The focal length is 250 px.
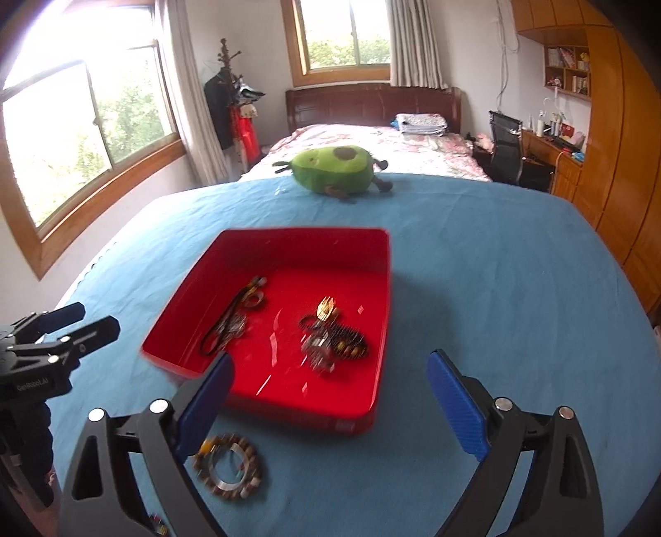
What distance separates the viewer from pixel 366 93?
201.8 centimetres

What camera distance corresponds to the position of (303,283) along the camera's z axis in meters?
0.35

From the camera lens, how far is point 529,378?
204mm

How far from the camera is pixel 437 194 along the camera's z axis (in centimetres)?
49.8

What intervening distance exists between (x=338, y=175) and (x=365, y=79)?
2347 mm

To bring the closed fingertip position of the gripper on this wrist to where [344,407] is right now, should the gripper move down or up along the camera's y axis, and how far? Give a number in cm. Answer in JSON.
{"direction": "down", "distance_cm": 8.5}

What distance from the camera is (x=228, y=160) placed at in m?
2.07

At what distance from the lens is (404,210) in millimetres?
463

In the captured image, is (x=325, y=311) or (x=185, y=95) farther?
(x=185, y=95)

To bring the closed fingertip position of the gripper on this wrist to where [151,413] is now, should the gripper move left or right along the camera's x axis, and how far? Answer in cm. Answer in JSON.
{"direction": "left", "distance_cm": 5.8}

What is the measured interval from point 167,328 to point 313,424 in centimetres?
20.4

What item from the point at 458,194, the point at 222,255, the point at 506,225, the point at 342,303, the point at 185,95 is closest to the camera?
the point at 342,303

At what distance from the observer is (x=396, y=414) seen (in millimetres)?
213

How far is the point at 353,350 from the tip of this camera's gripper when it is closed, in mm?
138

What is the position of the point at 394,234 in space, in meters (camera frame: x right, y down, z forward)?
(0.106, -0.077, 0.408)

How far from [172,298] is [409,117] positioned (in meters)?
2.35

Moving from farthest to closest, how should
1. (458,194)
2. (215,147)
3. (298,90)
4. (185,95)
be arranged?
(298,90) > (215,147) > (185,95) > (458,194)

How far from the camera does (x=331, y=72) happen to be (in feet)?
6.41

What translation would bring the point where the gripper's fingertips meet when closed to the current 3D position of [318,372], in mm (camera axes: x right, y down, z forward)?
(-14, 59, 126)

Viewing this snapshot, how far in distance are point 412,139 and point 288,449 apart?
88.49 inches

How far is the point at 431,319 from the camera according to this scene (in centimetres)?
28.5

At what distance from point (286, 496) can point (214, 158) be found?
2237 mm

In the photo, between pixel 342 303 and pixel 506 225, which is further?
pixel 506 225

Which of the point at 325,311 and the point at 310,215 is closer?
the point at 325,311

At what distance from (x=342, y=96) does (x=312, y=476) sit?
280.6cm

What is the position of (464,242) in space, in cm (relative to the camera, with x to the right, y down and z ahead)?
(22.3, -6.5, 37.6)

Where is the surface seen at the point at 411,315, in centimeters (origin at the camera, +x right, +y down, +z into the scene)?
(9.8, 4.1, 29.3)
